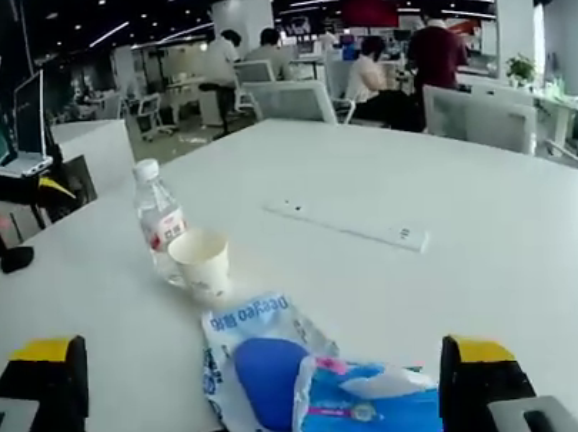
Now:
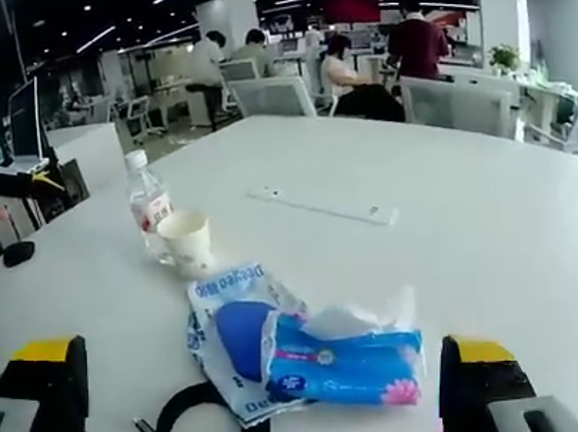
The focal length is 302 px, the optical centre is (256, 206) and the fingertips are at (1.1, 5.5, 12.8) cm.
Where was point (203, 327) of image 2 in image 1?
[220, 367]
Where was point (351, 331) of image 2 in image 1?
[396, 390]
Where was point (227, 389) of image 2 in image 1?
out of view
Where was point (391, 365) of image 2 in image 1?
[431, 420]
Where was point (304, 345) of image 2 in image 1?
[341, 401]
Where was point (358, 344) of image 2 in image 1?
[400, 400]
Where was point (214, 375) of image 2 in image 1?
[234, 426]
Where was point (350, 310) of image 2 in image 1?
[398, 371]
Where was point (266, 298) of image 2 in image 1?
[291, 335]
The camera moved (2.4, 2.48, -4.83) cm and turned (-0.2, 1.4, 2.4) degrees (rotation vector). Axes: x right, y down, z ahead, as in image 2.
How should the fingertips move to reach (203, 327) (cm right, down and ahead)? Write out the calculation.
Same point in image 1: (220, 367)
Lens distortion: too large to triangulate
Estimated depth ≈ 31.7 cm
Right of the camera ≈ -6.0 cm
Down from the camera ≈ 13.6 cm
Offset = (right, down, depth) - fingertips = (-6.0, 13.6, 31.7) - (1.1, 5.5, 12.8) = (-7.1, 8.1, 18.9) cm
Is that point where the fingertips would close? no
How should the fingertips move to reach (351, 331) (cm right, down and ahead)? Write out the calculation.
Same point in image 1: (396, 390)
Lens distortion: too large to triangulate
Estimated depth ≈ 20.9 cm
Right of the camera ≈ 7.3 cm
Down from the camera ≈ 9.6 cm
Offset = (right, down, depth) - fingertips = (7.3, 9.6, 20.9) - (1.1, 5.5, 12.8) = (6.2, 4.1, 8.1) cm
Is that point where the fingertips would close? no
